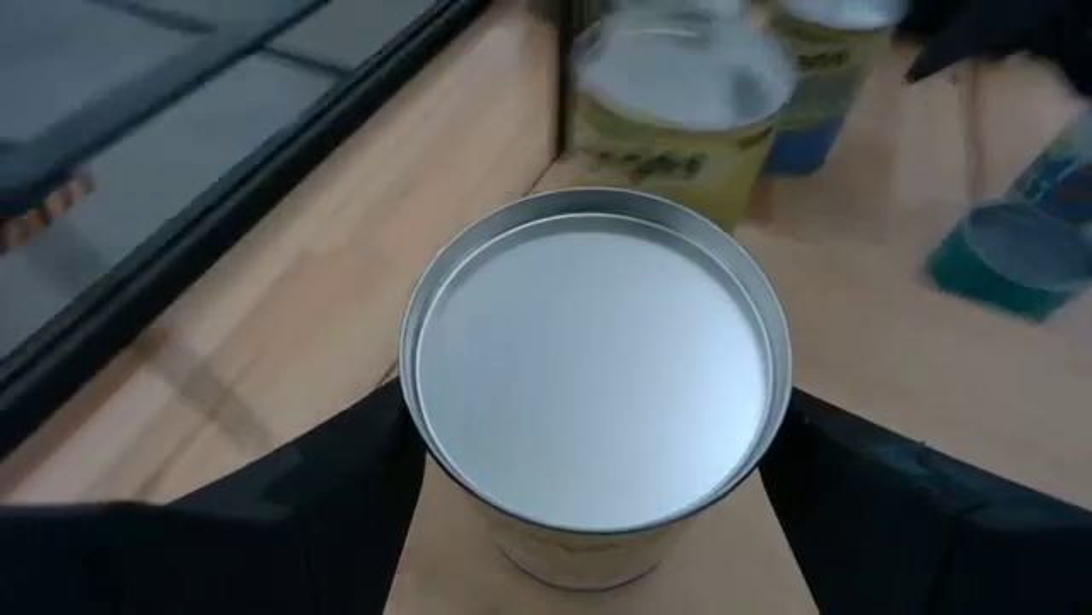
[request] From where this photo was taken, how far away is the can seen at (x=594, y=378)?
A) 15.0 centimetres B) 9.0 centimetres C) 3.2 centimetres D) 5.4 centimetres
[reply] B)
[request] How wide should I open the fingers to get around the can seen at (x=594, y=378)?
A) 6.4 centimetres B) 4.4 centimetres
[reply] A)
